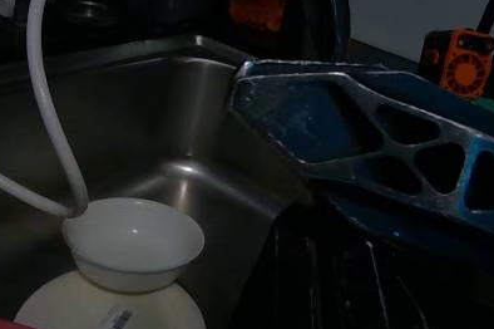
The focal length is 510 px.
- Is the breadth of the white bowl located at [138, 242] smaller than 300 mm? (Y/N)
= Y
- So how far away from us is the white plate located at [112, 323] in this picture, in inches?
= 18.2
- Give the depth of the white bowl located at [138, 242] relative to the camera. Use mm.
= 525
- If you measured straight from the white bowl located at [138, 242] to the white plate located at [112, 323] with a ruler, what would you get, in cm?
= 8.6
